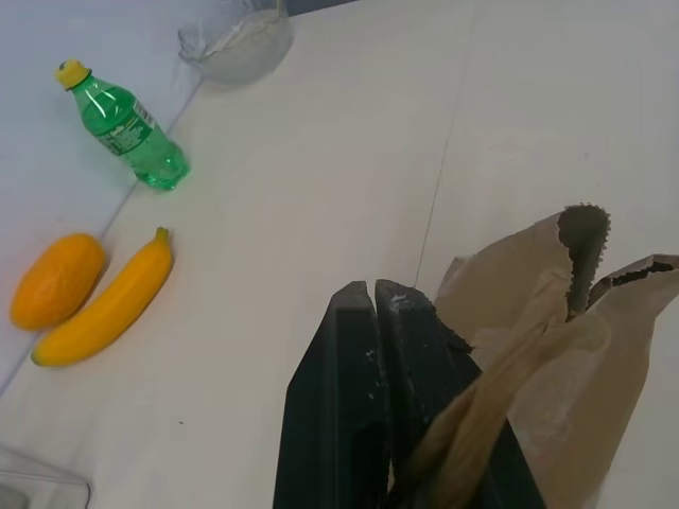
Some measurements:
Q: Please say whether the green soda bottle is too wide for gripper fingers that open to 30 mm.
A: yes
Q: The banana remains still. In the picture, must the green soda bottle travel down or up to get to it?
A: down
Q: The camera is staying still. Which way should the banana move so it's centred from side to side in the photo?
A: right
